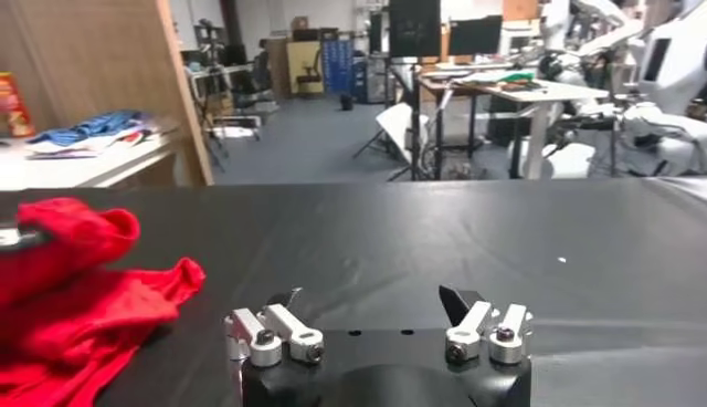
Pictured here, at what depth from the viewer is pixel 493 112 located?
3.669m

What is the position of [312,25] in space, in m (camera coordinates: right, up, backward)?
(-0.791, 3.321, -6.544)

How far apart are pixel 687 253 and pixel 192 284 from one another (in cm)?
54.5

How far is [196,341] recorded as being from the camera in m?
0.329

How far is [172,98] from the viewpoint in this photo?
143.9 cm

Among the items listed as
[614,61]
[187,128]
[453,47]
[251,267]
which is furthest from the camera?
[453,47]

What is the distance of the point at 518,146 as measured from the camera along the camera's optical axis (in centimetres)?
219.8

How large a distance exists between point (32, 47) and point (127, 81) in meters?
0.305

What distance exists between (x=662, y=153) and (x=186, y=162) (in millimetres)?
1893

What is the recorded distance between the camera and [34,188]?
722mm

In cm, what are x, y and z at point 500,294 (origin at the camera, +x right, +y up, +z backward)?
(14.4, -8.4, -36.1)

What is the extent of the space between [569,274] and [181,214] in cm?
54.2

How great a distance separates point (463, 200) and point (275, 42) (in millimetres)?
6840

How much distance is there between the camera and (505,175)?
2.821 meters

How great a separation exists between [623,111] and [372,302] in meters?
1.377

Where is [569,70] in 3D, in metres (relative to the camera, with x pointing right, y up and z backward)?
(1.279, 0.836, -2.158)

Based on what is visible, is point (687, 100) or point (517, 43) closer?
point (687, 100)

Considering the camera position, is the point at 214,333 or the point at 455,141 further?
the point at 455,141

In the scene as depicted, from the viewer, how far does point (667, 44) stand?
1.406m

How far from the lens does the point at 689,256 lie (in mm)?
397

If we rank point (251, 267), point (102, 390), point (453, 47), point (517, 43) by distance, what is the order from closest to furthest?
point (102, 390), point (251, 267), point (453, 47), point (517, 43)

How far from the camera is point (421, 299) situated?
36.3cm

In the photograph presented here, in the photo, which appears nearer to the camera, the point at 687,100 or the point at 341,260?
the point at 341,260
